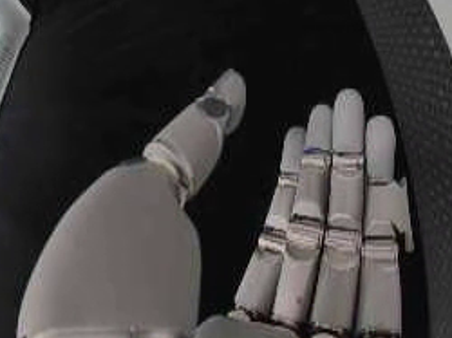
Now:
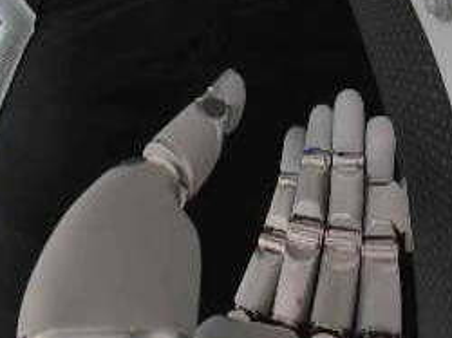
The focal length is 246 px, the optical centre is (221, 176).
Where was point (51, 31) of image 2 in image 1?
[47, 29]
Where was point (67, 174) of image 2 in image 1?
[67, 170]
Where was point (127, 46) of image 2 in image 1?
[123, 39]
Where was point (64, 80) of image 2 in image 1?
[61, 77]
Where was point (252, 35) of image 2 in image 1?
[248, 20]
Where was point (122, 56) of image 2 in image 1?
[118, 50]
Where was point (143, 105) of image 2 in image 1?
[141, 97]
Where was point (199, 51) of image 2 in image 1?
[196, 39]
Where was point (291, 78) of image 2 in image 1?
[290, 61]
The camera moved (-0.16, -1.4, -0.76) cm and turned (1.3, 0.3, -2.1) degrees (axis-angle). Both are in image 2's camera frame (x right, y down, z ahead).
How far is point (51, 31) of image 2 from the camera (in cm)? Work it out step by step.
In image 1: (47, 29)
Lens distortion: too large to triangulate
Depth by eye ≈ 106.9 cm
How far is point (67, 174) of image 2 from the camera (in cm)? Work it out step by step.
In image 1: (67, 170)
Lens distortion: too large to triangulate
Depth by eye ≈ 80.8 cm
